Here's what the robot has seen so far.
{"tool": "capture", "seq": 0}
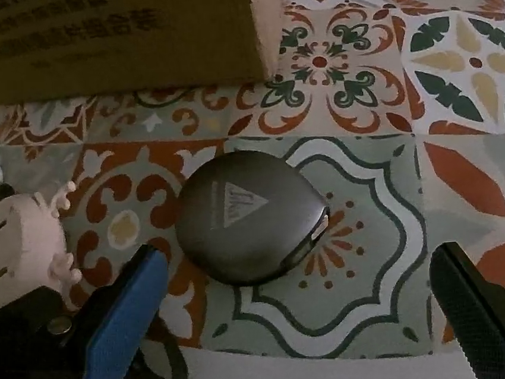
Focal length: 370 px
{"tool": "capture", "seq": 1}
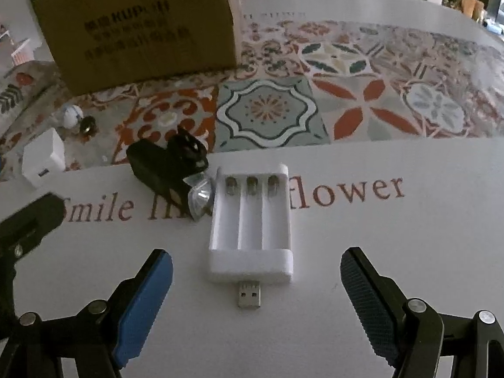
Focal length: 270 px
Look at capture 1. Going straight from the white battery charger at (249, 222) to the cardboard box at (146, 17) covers 22.6 cm.
